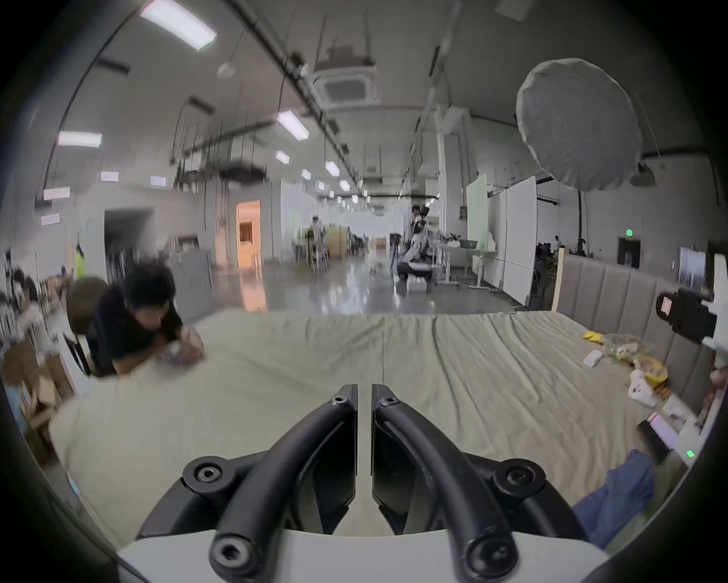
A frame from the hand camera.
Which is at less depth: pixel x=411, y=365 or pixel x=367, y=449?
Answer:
pixel x=367, y=449
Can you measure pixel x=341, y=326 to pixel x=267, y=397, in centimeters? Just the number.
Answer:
47.9
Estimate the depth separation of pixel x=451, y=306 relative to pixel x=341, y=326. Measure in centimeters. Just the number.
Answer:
185.0
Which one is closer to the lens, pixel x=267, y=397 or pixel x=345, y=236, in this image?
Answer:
pixel x=267, y=397
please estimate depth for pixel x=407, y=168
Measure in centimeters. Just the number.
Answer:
683.4
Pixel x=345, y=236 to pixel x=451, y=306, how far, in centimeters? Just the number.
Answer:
491.6
